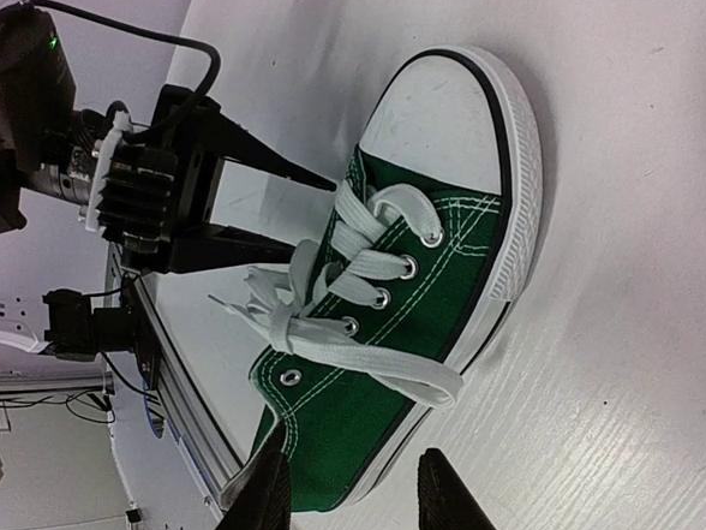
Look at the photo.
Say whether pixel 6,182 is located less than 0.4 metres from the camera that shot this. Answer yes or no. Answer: yes
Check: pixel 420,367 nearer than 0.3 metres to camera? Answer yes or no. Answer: yes
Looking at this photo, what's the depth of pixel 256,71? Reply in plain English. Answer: The camera's distance to pixel 256,71 comes out to 0.331 metres.
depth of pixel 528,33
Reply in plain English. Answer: Looking through the camera, pixel 528,33 is about 0.155 metres away.
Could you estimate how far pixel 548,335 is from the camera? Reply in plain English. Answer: The image puts pixel 548,335 at a depth of 0.152 metres.
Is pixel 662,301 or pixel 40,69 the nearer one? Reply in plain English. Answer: In this photo, of pixel 662,301 and pixel 40,69, the one closer to the camera is pixel 662,301.
